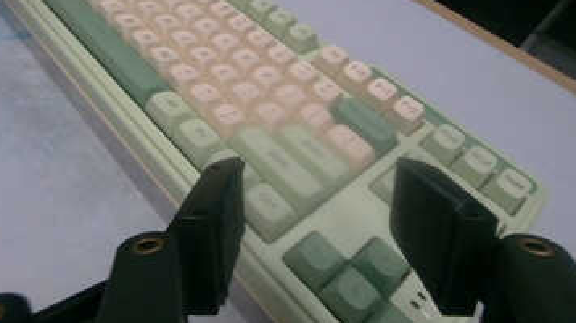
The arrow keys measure 0.018 metres across.
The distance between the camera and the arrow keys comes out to 0.128 metres.
